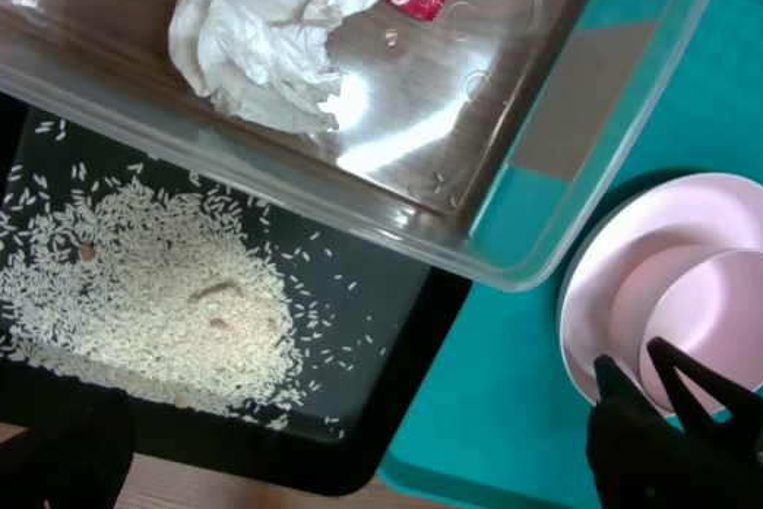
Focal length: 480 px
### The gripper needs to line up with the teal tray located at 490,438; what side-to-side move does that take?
Looks like 97 mm to the right.

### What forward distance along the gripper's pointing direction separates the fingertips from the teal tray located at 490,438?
Close to 192 mm.

